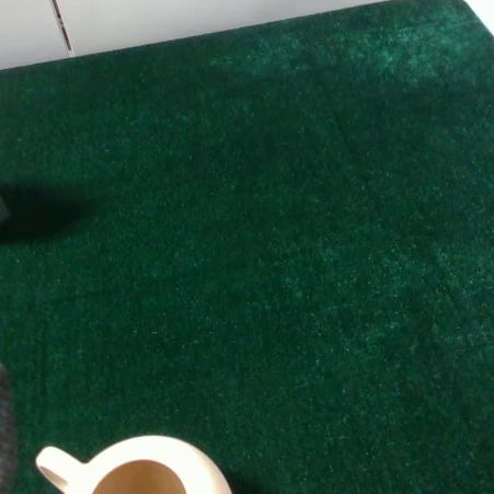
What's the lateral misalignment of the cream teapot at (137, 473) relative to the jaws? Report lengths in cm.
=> left: 5.6 cm
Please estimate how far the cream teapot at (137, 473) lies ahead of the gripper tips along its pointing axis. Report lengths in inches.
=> 6.4 in
